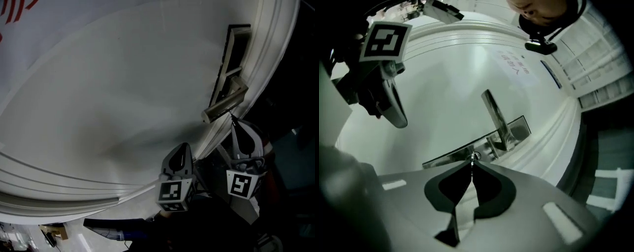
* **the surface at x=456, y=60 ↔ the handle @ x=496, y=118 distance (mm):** 275
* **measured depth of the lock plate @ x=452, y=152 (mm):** 171
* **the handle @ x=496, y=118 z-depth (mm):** 141
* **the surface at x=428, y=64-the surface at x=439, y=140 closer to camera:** surface at x=439, y=140
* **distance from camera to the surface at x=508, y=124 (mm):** 215
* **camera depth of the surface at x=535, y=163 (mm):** 164
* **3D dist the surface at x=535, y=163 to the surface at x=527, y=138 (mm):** 82
